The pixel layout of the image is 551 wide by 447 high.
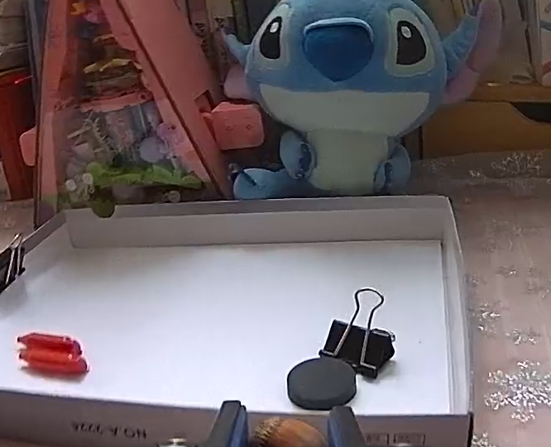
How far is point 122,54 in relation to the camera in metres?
0.466

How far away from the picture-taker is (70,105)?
1.596 ft

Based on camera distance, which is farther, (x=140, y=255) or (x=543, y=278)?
(x=140, y=255)

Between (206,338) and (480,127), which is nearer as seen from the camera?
(206,338)

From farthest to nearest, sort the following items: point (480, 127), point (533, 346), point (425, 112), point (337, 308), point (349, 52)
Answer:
1. point (480, 127)
2. point (425, 112)
3. point (349, 52)
4. point (337, 308)
5. point (533, 346)

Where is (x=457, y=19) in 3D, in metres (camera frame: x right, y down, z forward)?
(0.172, -0.197, 0.550)

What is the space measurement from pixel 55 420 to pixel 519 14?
0.494 m

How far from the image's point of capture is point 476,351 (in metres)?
0.306

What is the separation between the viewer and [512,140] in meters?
0.506

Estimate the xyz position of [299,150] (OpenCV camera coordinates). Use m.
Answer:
(0.017, -0.053, 0.448)

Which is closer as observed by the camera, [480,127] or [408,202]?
[408,202]

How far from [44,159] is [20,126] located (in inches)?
5.04

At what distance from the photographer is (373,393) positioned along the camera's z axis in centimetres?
28.6

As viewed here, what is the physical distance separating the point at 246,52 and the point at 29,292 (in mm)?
258

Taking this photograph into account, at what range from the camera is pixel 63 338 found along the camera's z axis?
338 millimetres

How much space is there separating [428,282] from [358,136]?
0.124m

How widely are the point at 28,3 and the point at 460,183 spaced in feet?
1.477

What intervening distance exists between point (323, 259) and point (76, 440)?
0.215m

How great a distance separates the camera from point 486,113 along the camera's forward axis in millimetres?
508

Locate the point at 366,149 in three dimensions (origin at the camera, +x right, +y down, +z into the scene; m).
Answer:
(0.065, -0.054, 0.442)

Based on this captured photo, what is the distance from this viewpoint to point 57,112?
0.482 m

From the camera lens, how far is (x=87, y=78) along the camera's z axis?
485mm

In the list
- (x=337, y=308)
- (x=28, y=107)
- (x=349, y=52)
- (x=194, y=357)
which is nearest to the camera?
(x=194, y=357)
